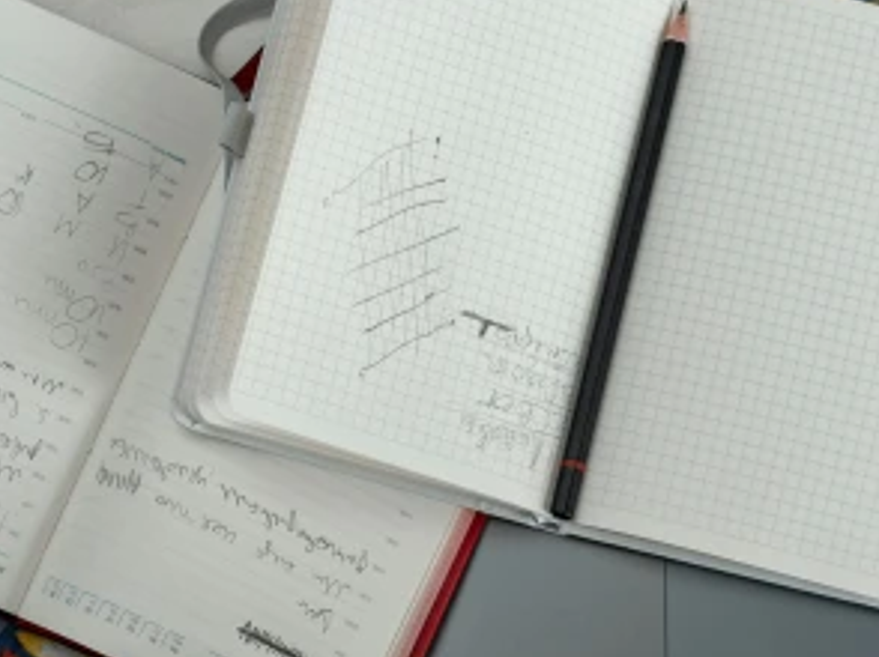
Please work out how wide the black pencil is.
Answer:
0.8 centimeters
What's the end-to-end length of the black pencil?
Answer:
18.0 centimeters
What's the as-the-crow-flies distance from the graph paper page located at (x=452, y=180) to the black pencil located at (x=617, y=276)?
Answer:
6.6 centimeters
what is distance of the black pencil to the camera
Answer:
105.5 centimeters
